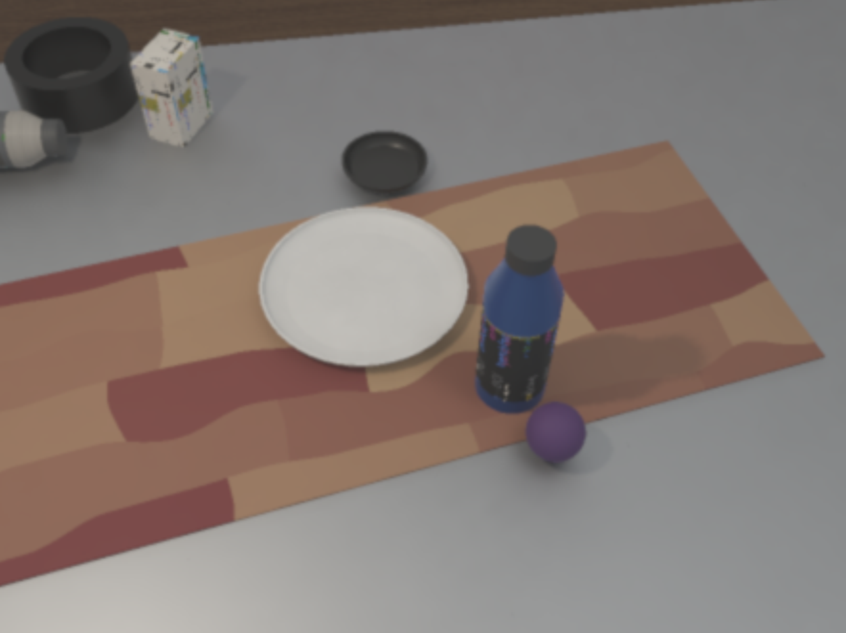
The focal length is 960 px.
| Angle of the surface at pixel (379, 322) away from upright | 90° |
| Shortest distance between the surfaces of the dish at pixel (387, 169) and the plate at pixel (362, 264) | 2.5 cm |
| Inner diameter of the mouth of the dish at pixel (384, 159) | 6.8 cm |
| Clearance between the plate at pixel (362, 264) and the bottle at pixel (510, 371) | 3.3 cm |
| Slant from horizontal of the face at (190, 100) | 90° |
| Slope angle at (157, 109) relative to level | 90° |
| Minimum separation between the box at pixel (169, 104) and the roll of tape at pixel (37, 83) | 3.7 cm |
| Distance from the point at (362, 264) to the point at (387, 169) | 11.4 cm |
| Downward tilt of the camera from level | 51° |
